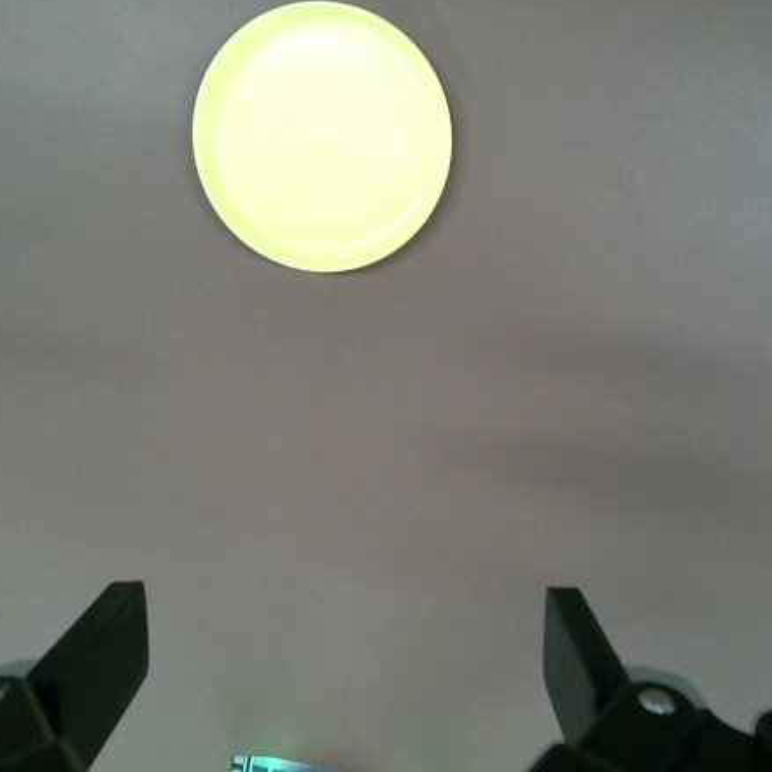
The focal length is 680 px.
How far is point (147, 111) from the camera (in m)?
0.495
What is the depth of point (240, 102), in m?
0.486
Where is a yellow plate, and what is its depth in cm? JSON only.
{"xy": [321, 125], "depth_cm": 49.1}
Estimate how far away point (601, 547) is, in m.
0.579
